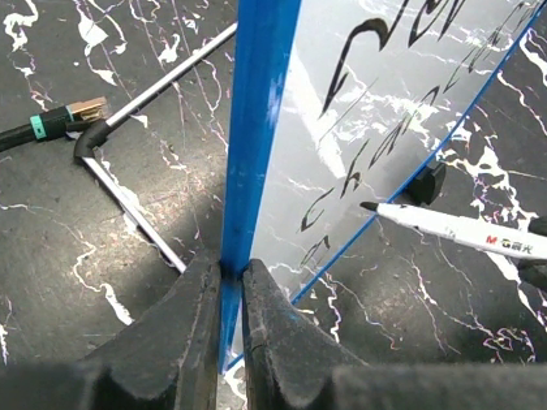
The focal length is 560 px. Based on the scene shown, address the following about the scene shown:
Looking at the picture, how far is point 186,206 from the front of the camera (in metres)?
0.329

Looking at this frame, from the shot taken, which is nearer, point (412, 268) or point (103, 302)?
point (103, 302)

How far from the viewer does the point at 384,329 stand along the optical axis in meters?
0.351

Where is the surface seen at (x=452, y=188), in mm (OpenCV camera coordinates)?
(120, -12, 387)

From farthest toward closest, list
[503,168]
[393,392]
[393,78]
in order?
1. [503,168]
2. [393,78]
3. [393,392]

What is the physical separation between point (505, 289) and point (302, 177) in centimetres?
30.1

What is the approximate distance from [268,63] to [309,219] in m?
0.089

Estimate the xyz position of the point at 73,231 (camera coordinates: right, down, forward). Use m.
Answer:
(-0.111, 0.014, 0.306)

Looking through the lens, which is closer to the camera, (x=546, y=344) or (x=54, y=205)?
(x=54, y=205)

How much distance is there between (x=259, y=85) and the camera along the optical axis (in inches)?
3.16

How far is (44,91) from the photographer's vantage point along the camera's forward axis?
317 mm

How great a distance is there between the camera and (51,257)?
0.984 feet

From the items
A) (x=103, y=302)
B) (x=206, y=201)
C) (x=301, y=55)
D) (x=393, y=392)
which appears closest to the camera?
(x=393, y=392)

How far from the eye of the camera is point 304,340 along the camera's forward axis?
0.285 ft

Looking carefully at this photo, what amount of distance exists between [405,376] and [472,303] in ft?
1.197

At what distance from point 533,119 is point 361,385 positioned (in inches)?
17.20

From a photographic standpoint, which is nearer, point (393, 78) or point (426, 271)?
point (393, 78)

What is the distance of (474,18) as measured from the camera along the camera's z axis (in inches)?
6.23

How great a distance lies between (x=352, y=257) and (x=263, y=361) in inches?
11.01

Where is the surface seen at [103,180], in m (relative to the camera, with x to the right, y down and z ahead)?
(-0.097, -0.014, 0.314)

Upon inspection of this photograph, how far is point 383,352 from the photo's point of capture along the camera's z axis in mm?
348

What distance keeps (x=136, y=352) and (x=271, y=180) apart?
45 mm

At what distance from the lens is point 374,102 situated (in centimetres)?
13.5
